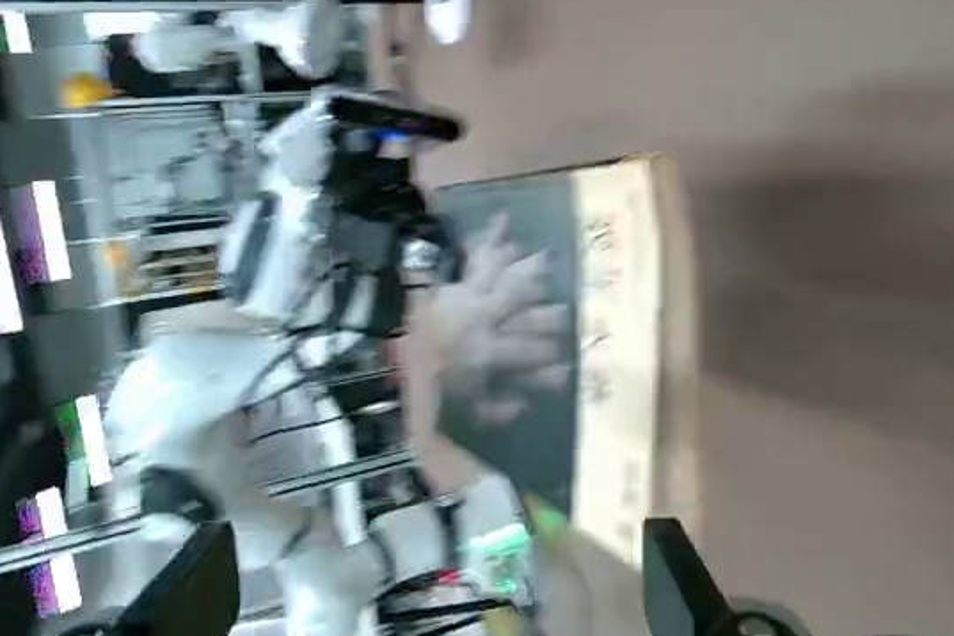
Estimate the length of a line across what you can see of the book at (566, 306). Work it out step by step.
Actual span ≈ 16.1 cm
Opposite edges: (565, 170), (568, 527)
Span in pixels = √((568 − 565)² + (527 − 170)²) = 357 px
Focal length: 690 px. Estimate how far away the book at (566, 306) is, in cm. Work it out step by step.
Distance = focal length × actual span ÷ span in pixels = 690 × 16.1 ÷ 357 = 31.1 cm
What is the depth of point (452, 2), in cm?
107.6
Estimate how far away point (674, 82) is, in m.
0.662
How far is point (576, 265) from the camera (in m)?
0.295
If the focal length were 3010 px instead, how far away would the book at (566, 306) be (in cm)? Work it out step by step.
Distance = focal length × actual span ÷ span in pixels = 3010 × 16.1 ÷ 357 = 135.7 cm
